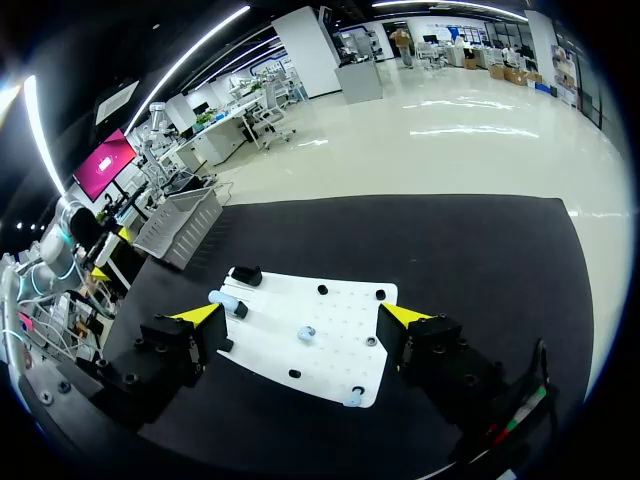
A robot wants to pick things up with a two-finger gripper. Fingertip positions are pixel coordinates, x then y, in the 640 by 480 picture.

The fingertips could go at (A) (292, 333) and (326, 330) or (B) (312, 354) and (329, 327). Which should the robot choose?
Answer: A

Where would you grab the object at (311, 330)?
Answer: [[295, 336], [323, 333]]

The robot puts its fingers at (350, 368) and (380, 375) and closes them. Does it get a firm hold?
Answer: No

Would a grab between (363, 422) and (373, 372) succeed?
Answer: No

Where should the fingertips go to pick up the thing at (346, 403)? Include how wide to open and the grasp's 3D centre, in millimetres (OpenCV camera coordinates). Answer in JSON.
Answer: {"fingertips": [[339, 397], [368, 403]], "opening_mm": 34, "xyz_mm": [50, 182, 173]}

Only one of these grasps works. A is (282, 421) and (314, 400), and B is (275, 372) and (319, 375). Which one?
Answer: B

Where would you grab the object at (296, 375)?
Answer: [[295, 386], [297, 363]]

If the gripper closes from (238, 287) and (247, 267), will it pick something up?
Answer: Yes

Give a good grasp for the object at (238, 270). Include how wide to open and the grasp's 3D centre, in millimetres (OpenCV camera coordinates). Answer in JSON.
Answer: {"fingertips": [[245, 291], [251, 267]], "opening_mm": 48, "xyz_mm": [-101, 77, 345]}

